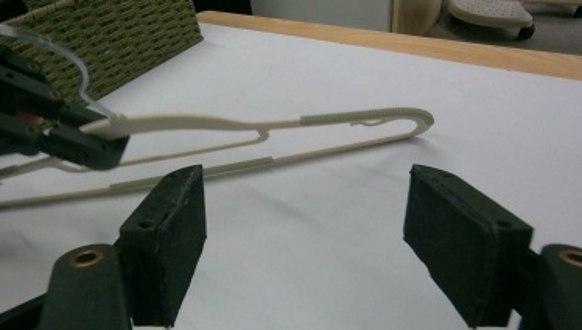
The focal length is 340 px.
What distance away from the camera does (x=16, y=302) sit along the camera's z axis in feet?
0.75

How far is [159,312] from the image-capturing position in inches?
2.71

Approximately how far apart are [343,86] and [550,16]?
75.26 inches

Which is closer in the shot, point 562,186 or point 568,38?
point 562,186

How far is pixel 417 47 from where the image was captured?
46.2cm

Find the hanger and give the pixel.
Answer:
[259, 123]

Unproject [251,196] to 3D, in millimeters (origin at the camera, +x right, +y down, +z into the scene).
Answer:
(-33, 26, 276)

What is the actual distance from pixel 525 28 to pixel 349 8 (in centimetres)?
81.5

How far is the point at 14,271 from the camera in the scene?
0.815 ft

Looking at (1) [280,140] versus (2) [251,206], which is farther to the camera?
(1) [280,140]

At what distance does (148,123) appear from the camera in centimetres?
19.4

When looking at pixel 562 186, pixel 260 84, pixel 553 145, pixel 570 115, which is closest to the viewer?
pixel 562 186

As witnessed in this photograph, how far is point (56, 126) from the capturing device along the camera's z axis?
0.587ft

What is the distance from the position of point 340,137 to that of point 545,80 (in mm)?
210

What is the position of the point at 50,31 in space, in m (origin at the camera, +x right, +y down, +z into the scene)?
(-0.274, -0.152, 0.371)

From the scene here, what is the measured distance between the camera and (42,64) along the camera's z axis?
375 mm

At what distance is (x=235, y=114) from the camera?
0.37 meters

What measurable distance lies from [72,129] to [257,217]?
13.6cm
